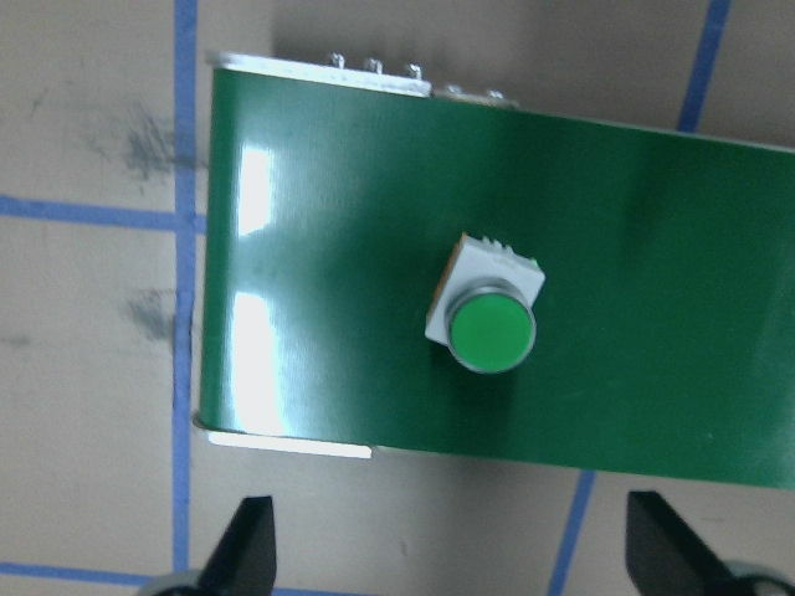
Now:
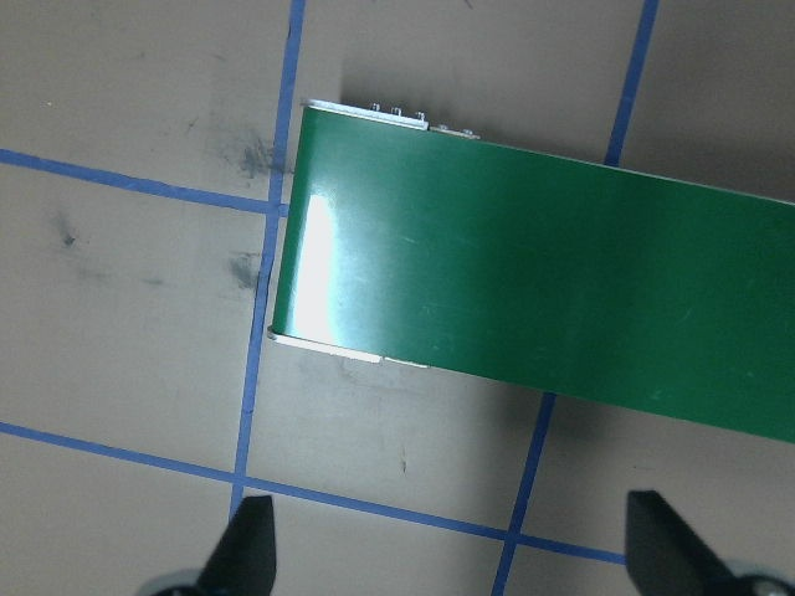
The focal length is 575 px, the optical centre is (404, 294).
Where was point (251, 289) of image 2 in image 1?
[166, 341]
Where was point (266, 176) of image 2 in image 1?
[168, 176]
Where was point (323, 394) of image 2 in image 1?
[286, 470]
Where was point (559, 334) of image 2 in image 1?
[636, 397]
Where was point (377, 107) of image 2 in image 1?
[340, 61]
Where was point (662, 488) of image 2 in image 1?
[731, 540]
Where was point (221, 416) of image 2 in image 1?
[145, 511]
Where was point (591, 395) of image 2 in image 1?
[678, 473]
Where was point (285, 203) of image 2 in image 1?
[201, 213]
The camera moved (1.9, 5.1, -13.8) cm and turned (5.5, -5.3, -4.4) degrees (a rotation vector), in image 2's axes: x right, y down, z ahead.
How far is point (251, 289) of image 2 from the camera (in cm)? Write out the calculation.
In image 1: (166, 341)
Lens distortion: small
Without the rotation = (166, 341) rotated by (-5.5, 5.3, 4.4) degrees = (219, 379)
Shift in y = 379 − 289 = 90 px
Pixels from centre = 379 − 294 = 85 px
Depth = (focal length × move down − pixels from centre × move ahead) ÷ shift = (575 × 5.1 − 85 × (-13.8)) ÷ 90 = (2932.5 − (-1173)) ÷ 90 = 4105.5 ÷ 90 = 45.6 cm
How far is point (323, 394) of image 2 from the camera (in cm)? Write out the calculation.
In image 1: (286, 470)
Lens distortion: small
Without the rotation = (286, 470) rotated by (-5.5, 5.3, 4.4) degrees = (322, 521)
Shift in y = 521 − 394 = 127 px
Pixels from centre = 521 − 294 = 227 px
Depth = (focal length × move down − pixels from centre × move ahead) ÷ shift = (575 × 5.1 − 227 × (-13.8)) ÷ 127 = (2932.5 − (-3132.6)) ÷ 127 = 6065.1 ÷ 127 = 47.8 cm
